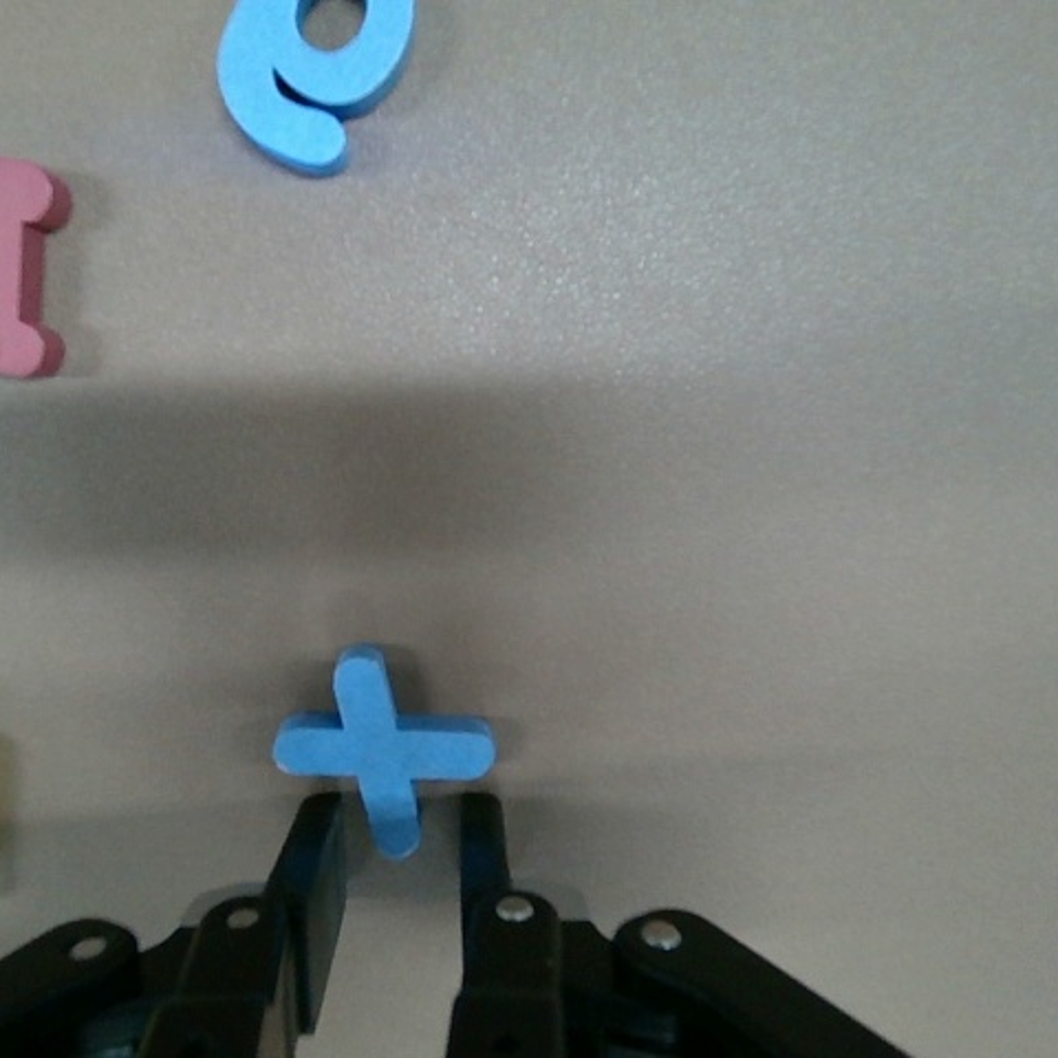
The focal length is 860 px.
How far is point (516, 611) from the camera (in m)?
0.15
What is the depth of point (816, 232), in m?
0.14
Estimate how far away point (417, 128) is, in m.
0.13
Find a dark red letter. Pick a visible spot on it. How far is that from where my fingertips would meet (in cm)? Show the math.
Where the fingertips would meet: pixel (402, 843), depth: about 16.4 cm
Dark red letter: pixel (3, 294), depth: about 12.9 cm
Ahead = object depth - fingertip depth = 12.9 - 16.4 = -3.5 cm
Right of the fingertips: about -5.8 cm
Down from the fingertips: about -9.6 cm
Straight-line distance = sqrt(ahead^2 + right^2 + down^2) = sqrt((-3.5)^2 + (-5.8)^2 + (-9.6)^2) = 11.7 cm
